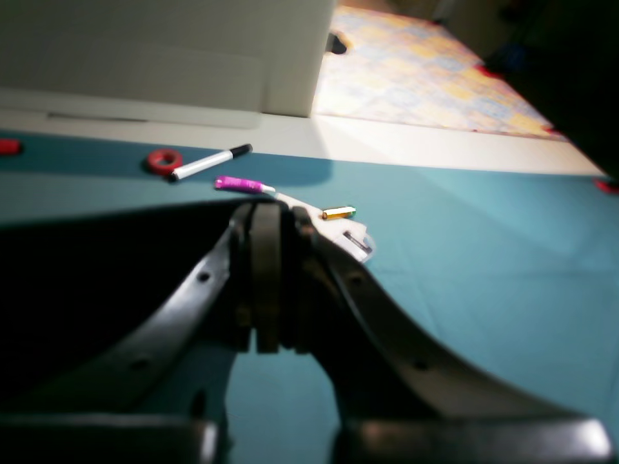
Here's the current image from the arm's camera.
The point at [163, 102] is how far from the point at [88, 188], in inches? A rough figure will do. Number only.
11
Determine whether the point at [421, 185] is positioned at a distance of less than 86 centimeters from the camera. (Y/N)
Y.
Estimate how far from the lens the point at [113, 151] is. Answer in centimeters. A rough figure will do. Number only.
49
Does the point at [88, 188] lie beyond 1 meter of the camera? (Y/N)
N.
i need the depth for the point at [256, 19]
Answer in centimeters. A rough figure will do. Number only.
58
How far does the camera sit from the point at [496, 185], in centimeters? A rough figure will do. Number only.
62
